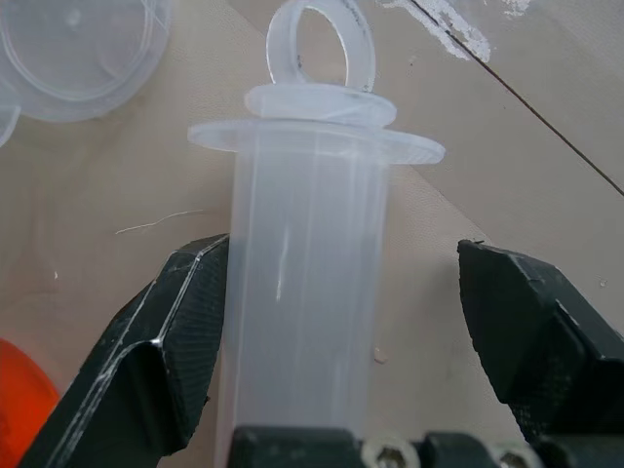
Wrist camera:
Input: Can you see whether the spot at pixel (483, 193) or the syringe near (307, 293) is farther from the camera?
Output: the spot at pixel (483, 193)
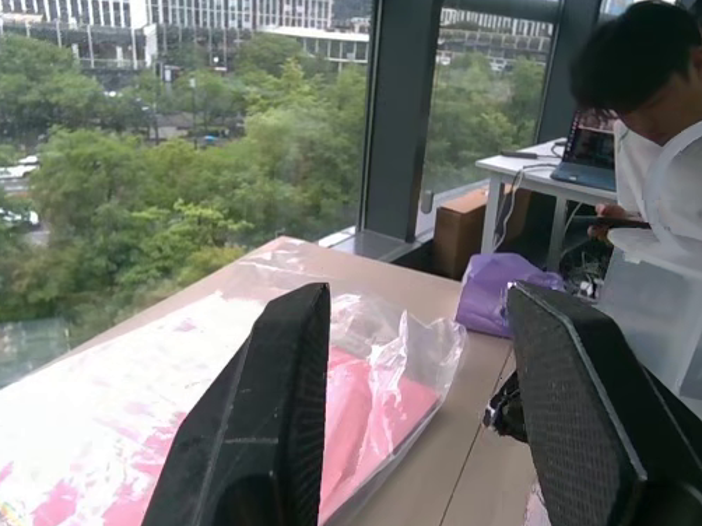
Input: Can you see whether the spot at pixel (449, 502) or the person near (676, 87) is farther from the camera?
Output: the person near (676, 87)
